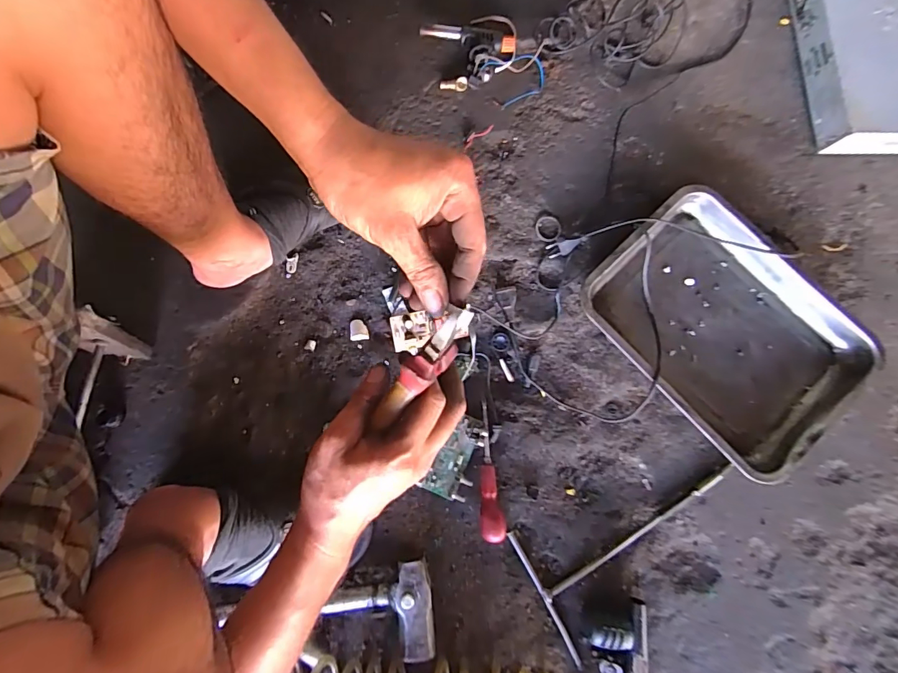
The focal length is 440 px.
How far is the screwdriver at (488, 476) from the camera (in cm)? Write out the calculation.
Opposite edges: (482, 403), (502, 543)
Actual span parallel to the image plane ~ 19.1 cm
Apparent span = sqrt((502 - 482)**2 + (543 - 403)**2) = 141 px
Distance from the camera = focal length * actual span / apparent span = 440 * 19.1 / 141 = 59.6 cm
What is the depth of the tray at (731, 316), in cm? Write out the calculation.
Opposite edges: (620, 244), (826, 430)
Actual span parallel to the image plane ~ 39.2 cm
Apparent span = sqrt((826 - 620)**2 + (430 - 244)**2) = 278 px
Distance from the camera = focal length * actual span / apparent span = 440 * 39.2 / 278 = 62.0 cm
